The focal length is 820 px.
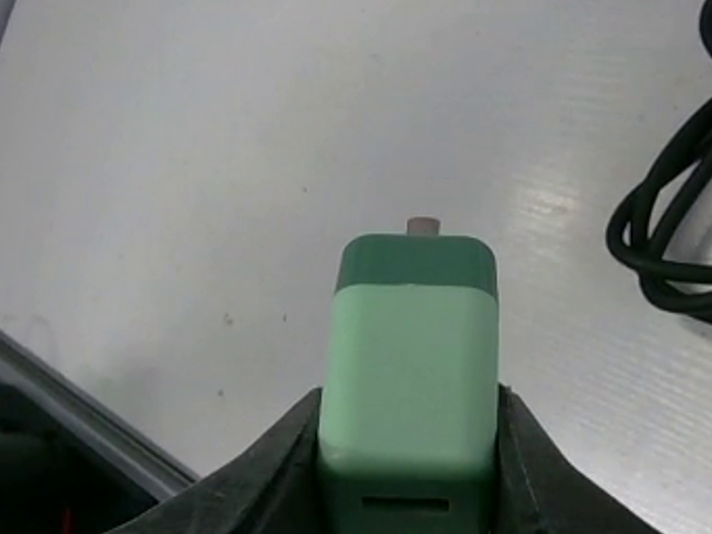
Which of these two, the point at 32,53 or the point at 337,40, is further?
the point at 32,53

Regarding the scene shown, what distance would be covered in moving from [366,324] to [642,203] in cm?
19.1

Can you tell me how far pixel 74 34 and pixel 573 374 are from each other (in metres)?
0.497

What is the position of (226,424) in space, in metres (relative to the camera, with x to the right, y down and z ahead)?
(-0.068, 0.085, 0.443)

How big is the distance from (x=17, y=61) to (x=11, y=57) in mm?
12

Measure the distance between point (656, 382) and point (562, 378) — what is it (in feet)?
0.128

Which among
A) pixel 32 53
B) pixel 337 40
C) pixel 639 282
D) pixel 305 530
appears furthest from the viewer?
pixel 32 53

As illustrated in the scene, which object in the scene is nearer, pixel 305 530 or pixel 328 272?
pixel 305 530

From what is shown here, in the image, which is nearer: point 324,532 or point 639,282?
point 324,532

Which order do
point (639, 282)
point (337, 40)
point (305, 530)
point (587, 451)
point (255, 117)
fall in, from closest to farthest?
point (305, 530), point (639, 282), point (587, 451), point (337, 40), point (255, 117)

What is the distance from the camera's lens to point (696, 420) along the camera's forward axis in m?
0.279

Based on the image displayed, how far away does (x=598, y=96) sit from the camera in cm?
33.5

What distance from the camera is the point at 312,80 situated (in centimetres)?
45.8

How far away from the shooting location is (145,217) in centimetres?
53.6

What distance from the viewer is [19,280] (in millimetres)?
624

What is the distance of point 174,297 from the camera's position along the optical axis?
0.498m

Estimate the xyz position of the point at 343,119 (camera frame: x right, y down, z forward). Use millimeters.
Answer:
(-6, -76, 434)

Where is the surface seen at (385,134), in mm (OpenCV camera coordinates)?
(15, -66, 412)

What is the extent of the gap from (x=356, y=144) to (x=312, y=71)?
6.2 centimetres

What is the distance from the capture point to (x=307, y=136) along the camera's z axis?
1.476ft

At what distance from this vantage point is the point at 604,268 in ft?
1.039

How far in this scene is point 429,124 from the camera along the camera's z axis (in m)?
0.394

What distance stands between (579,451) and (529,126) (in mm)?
142
